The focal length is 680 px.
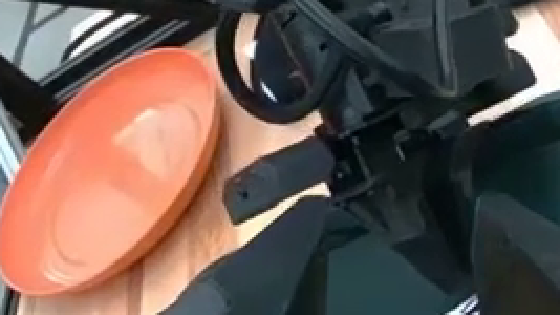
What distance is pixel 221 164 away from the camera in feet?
1.915

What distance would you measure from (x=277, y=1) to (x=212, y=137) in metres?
0.310

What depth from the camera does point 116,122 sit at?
2.292 feet

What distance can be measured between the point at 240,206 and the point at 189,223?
0.257 meters

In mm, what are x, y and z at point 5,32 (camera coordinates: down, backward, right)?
(-581, -3204, -1258)

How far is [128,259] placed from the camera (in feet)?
1.814

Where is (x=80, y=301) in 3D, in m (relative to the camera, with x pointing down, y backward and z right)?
(0.118, -0.586, -0.163)

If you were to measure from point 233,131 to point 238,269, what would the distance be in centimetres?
52.5

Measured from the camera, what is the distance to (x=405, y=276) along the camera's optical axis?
0.417m

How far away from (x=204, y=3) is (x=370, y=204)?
454 mm

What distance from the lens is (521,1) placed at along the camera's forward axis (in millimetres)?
484

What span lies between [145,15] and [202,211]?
25.4cm

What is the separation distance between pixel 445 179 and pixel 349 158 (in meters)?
0.053

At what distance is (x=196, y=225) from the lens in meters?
0.556

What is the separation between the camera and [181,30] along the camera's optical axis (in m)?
0.727

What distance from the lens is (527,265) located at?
8.5 cm

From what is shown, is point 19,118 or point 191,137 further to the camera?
point 19,118

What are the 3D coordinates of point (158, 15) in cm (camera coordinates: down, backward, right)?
(-14.7, -70.8, -12.4)

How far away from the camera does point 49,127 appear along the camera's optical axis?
27.93 inches
